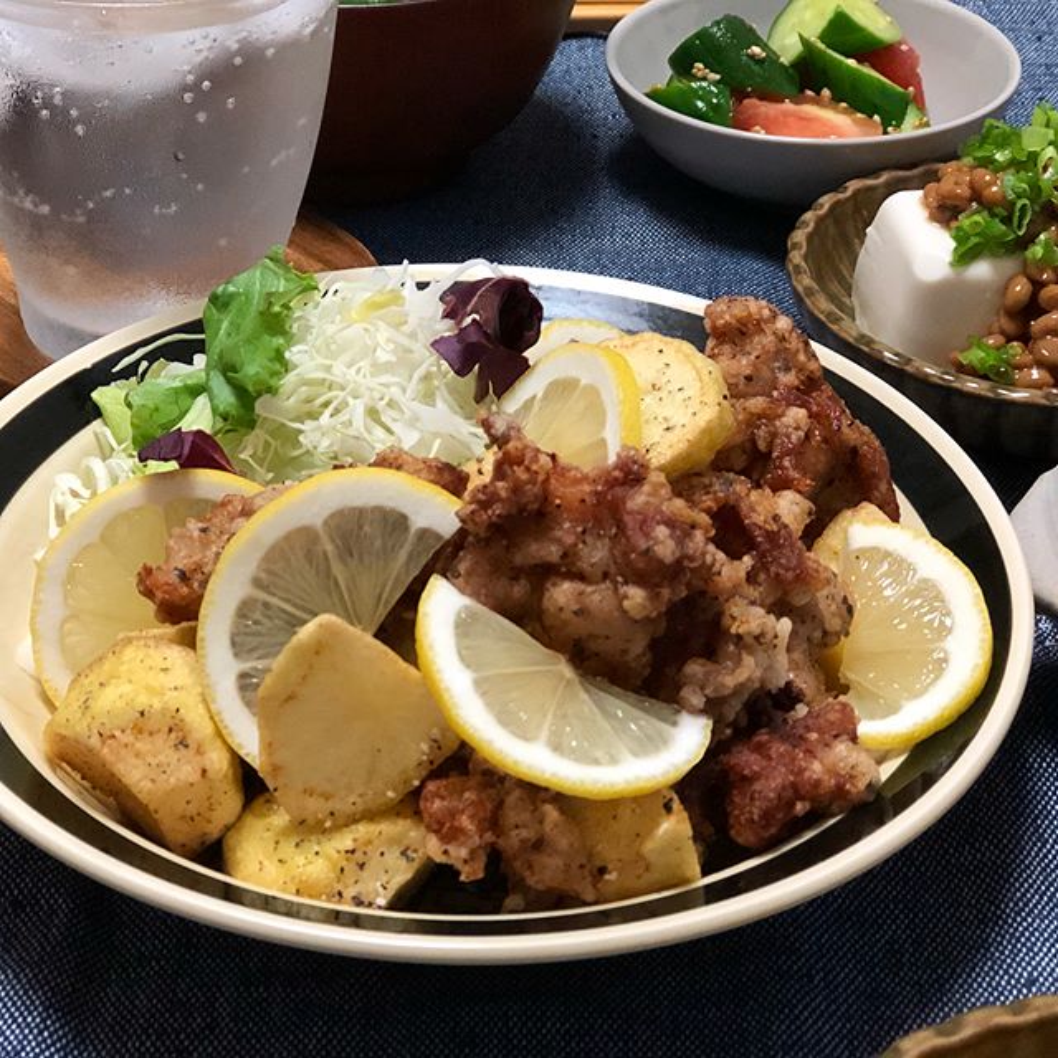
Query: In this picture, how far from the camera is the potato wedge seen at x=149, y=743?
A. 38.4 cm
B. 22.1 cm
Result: A.
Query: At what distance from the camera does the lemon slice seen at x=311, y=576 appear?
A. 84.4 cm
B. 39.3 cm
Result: B.
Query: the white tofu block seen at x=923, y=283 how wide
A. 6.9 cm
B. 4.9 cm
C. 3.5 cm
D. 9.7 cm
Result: B.
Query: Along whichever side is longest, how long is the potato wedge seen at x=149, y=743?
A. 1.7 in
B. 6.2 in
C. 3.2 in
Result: A.
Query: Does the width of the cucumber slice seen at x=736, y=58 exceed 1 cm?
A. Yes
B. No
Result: A.
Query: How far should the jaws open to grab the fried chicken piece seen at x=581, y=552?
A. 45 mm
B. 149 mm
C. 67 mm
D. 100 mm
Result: A.
